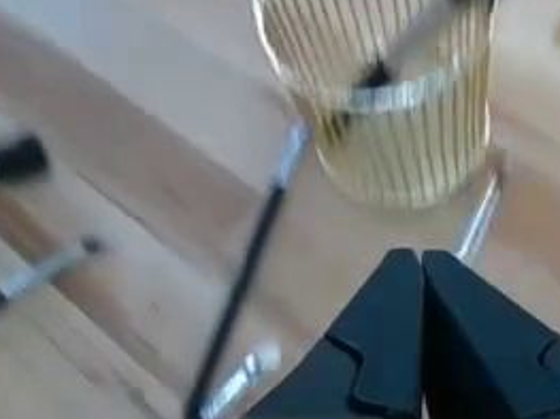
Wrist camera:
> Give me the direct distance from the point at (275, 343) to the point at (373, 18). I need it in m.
Approx. 0.138 m
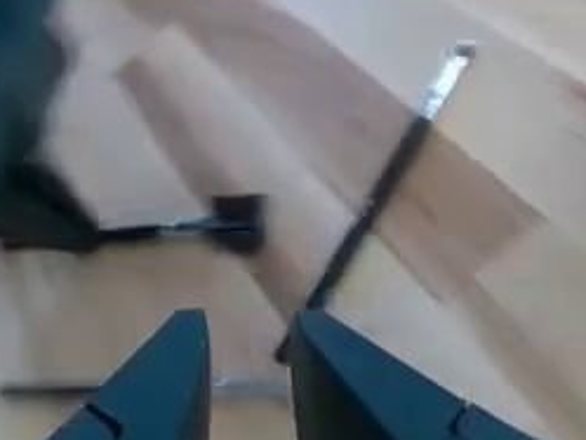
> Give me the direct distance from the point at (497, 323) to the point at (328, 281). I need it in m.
Approx. 0.060 m
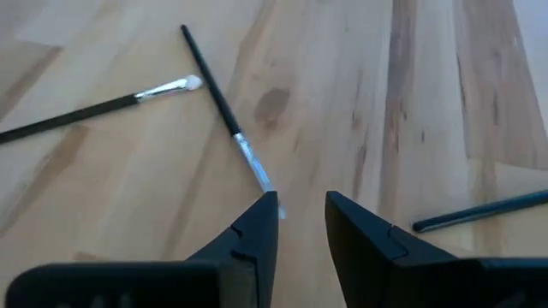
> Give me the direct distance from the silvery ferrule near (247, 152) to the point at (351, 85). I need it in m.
Approx. 0.077 m
